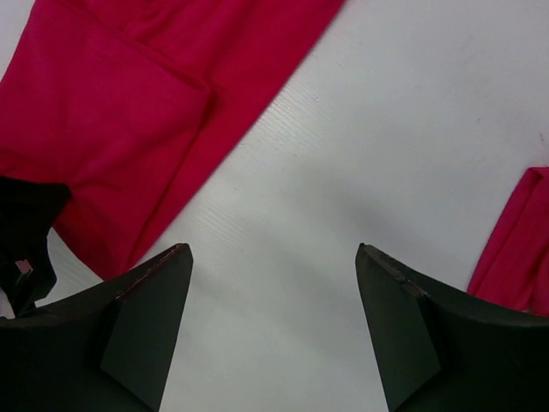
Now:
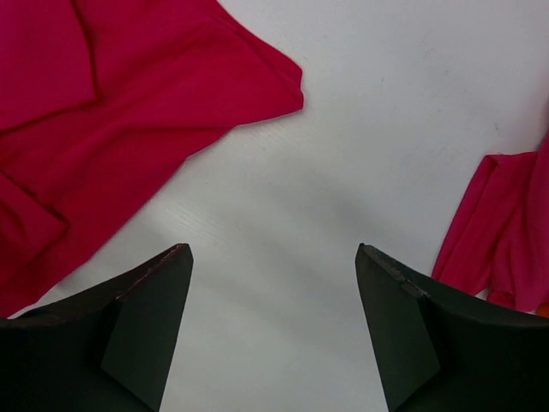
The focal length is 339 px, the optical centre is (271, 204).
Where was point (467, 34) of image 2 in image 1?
[510, 40]
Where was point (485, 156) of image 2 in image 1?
[529, 168]
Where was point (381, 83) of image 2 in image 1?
[417, 91]
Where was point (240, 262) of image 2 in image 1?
[266, 269]
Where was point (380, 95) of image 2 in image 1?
[415, 103]
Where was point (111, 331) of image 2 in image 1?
on the gripper
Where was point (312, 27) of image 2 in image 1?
[347, 34]
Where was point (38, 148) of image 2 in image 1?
[75, 151]
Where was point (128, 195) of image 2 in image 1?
[158, 198]
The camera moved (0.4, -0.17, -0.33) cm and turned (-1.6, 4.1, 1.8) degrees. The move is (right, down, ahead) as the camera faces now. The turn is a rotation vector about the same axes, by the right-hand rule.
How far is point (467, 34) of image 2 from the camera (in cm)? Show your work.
In image 1: (510, 40)
Lens distortion: small
Corrected for the turn = (510, 40) rotated by (1.6, -4.1, -1.8) degrees = (473, 29)
Shift in x = 473 − 467 = 6 px, too small to triangulate
Estimated depth ≈ 27.8 cm
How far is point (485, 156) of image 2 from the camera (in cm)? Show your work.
In image 1: (529, 168)
Lens distortion: small
Corrected for the turn = (529, 168) rotated by (1.6, -4.1, -1.8) degrees = (492, 153)
Shift in x = 492 − 485 = 7 px, too small to triangulate
Estimated depth ≈ 29.4 cm
